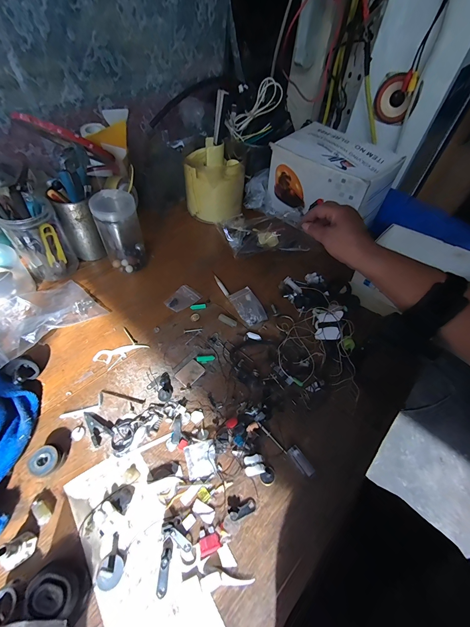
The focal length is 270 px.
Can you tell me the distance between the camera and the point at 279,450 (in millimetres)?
315

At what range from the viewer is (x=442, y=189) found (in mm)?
1309

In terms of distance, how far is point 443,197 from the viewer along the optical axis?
1.349 metres

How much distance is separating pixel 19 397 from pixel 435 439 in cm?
130.4

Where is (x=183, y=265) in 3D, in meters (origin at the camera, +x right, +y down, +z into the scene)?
(-0.096, -0.089, 0.508)

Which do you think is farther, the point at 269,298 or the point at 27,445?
the point at 269,298

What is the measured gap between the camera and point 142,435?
1.057ft

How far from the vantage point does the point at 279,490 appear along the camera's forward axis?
295 mm

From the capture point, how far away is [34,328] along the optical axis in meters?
0.369

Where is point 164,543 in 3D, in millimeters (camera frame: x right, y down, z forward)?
(-68, 223, 265)

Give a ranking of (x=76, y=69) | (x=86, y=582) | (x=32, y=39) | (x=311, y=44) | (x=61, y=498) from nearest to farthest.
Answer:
(x=86, y=582) < (x=61, y=498) < (x=32, y=39) < (x=76, y=69) < (x=311, y=44)

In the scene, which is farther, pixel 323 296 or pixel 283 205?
pixel 283 205

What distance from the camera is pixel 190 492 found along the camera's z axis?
28.9cm

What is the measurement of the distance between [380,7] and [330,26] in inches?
3.82

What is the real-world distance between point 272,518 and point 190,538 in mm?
83

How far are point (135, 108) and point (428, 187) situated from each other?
1405mm

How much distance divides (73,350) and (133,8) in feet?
1.968

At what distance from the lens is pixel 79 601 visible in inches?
9.04

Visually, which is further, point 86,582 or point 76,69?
point 76,69

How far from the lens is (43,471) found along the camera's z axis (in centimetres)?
28.3

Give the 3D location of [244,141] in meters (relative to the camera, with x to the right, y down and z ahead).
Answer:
(0.020, -0.352, 0.560)

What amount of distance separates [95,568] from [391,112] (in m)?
0.806

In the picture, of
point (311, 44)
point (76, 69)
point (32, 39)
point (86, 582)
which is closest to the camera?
point (86, 582)
